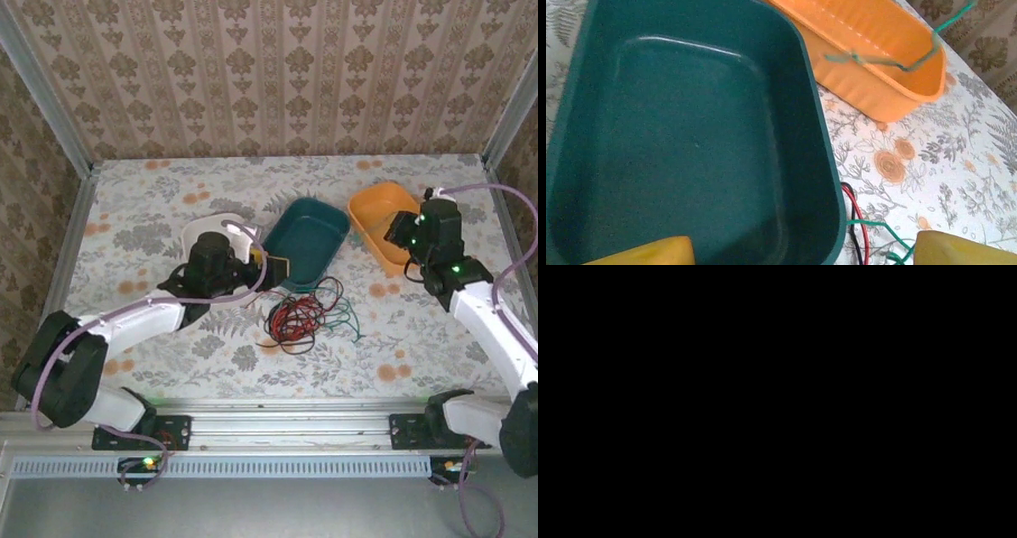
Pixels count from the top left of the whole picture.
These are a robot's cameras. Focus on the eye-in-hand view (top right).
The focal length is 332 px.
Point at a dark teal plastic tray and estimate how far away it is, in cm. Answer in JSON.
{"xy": [676, 138], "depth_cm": 25.8}
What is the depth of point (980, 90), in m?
0.553
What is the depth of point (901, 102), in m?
0.344
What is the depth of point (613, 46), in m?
0.272
